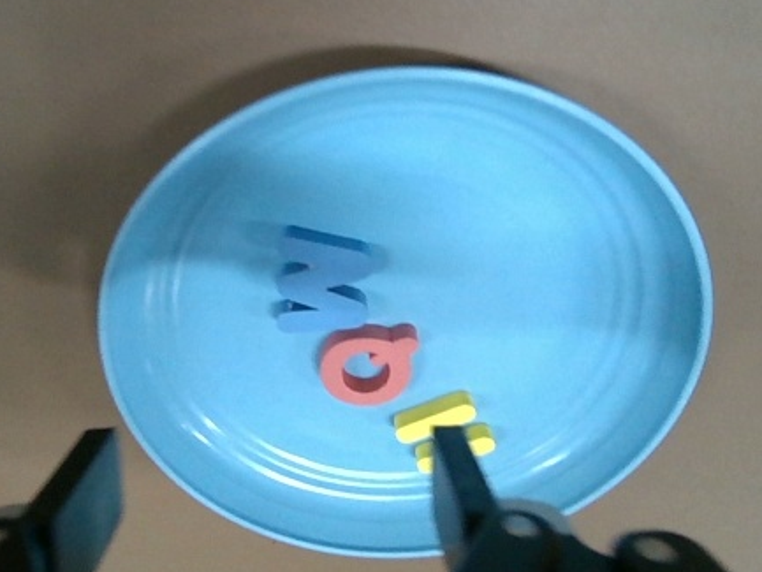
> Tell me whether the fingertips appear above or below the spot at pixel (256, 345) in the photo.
In the photo, the fingertips are below the spot at pixel (256, 345).
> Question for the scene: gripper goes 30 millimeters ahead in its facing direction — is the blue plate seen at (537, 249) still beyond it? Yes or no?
yes
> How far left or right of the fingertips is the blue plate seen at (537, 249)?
Lining my fingers up with the blue plate seen at (537, 249) takes a sideways move of 83 millimeters right.
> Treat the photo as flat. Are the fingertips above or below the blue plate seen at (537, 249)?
The fingertips appear below the blue plate seen at (537, 249) in the photo.
